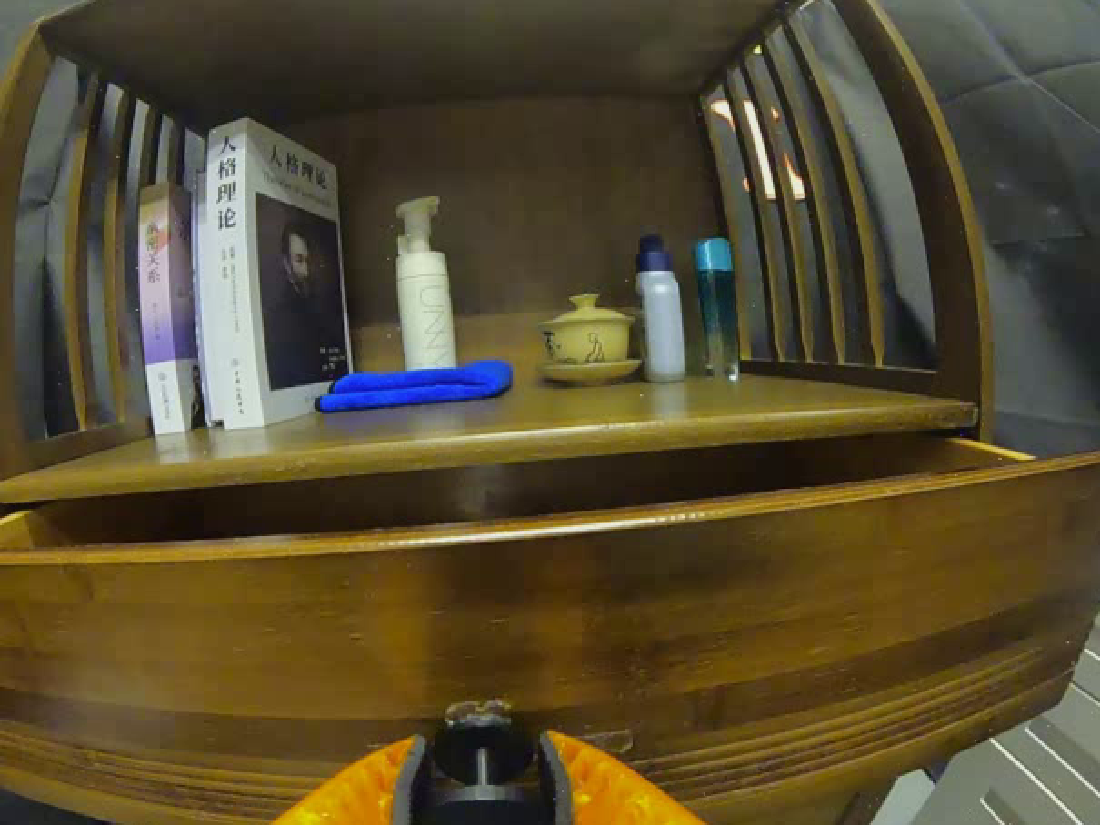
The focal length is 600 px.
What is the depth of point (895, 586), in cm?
14.5
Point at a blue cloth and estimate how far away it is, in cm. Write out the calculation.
Position in the image: (430, 384)
Edge pixels: (323, 395), (511, 376)
Size in the image = sqrt((511 - 323)^2 + (395 - 376)^2) = 189 px
Physical size: about 14.2 cm
Distance from the camera = focal length * physical size / size in the image = 600 * 14.2 / 189 = 45.1 cm
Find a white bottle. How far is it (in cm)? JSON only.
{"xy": [420, 269], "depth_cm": 44.6}
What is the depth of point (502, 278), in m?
0.55
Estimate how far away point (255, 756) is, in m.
0.16
